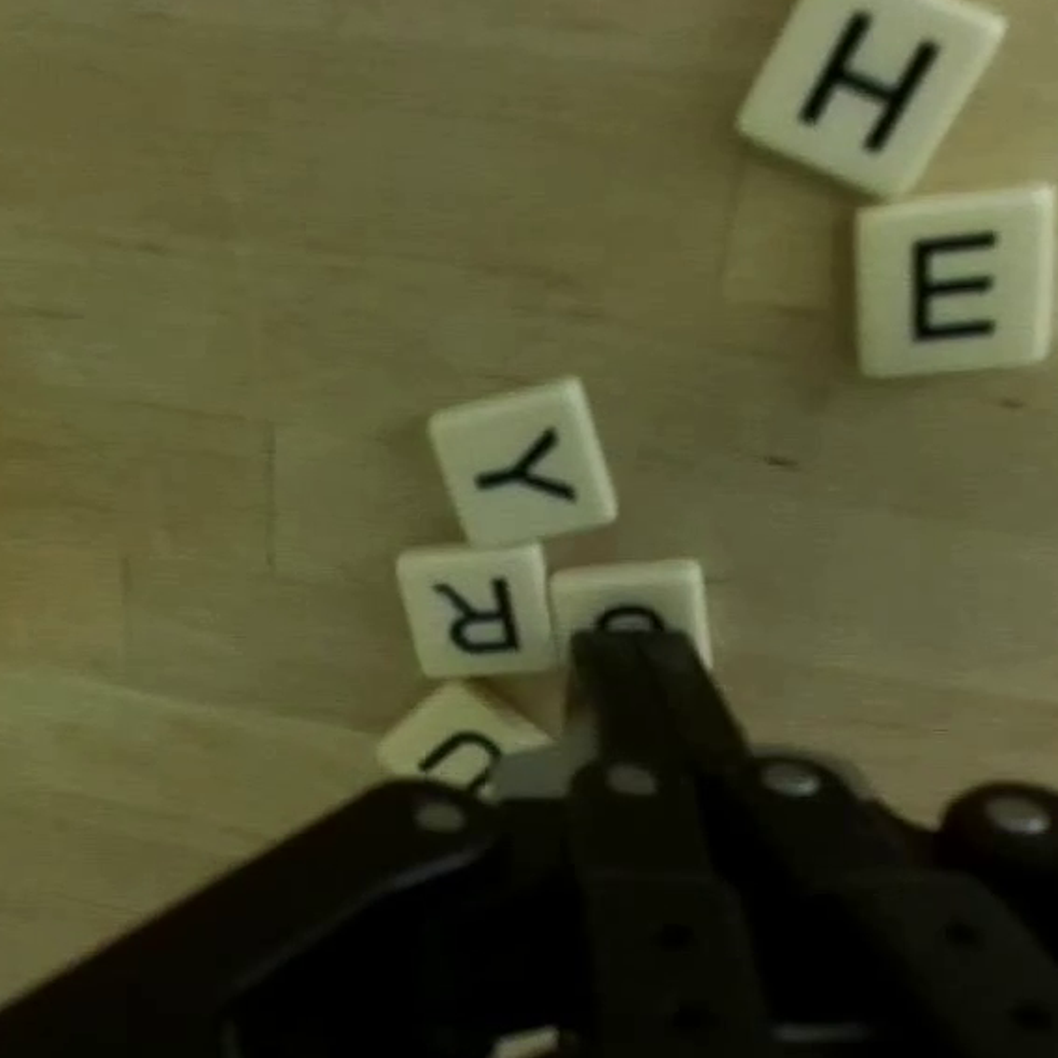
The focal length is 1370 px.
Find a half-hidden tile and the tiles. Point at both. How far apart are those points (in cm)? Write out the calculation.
Half-hidden tile: pixel (665, 588), depth ≈ 16.9 cm
Tiles: pixel (525, 461), depth ≈ 16.3 cm
Offset across the image ≈ 2.4 cm
Depth offset = 16.9 − 16.3 = 0.6 cm
Distance = √(offset across the image² + depth offset²) = √(2.4² + 0.6²) = 2.5 cm
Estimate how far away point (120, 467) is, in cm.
18.1
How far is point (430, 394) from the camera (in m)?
0.166
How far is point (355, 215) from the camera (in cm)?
15.6
